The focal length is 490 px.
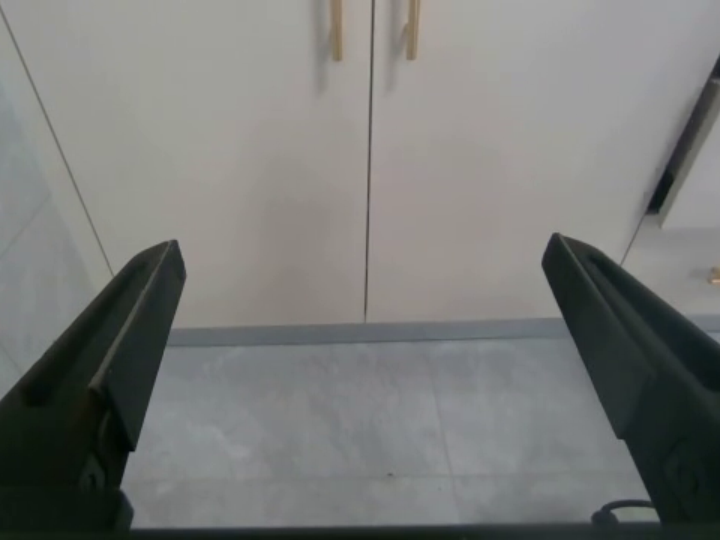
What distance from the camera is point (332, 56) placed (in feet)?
1.845

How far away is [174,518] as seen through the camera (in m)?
0.759

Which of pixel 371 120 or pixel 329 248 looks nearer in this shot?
pixel 371 120

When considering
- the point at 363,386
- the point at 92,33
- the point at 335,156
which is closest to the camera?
the point at 92,33

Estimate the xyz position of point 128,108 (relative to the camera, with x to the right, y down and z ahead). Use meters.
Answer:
(-0.287, -0.199, 0.587)

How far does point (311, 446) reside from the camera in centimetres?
85.7

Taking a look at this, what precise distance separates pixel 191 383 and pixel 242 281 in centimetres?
28.8

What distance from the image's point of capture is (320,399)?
92.5cm

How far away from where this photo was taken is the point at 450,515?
30.48 inches

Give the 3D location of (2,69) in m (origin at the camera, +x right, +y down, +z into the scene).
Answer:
(-0.417, -0.234, 0.543)

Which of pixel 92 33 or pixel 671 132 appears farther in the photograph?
pixel 671 132

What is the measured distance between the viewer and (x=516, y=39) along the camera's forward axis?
563mm

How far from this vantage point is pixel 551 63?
58.6 centimetres

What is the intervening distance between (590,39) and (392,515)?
709mm

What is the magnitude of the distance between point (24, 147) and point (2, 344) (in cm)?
24.9

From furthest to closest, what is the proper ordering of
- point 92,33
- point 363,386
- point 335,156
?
point 363,386 → point 335,156 → point 92,33

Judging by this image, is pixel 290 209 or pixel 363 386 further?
pixel 363 386

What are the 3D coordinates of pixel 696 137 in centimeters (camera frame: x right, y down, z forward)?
(43.9, -17.4, 66.7)

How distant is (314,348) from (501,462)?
16.05 inches

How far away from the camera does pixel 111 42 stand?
0.533 metres

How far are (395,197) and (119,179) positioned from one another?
1.261ft

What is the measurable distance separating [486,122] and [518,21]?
0.393ft

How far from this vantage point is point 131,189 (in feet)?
2.190
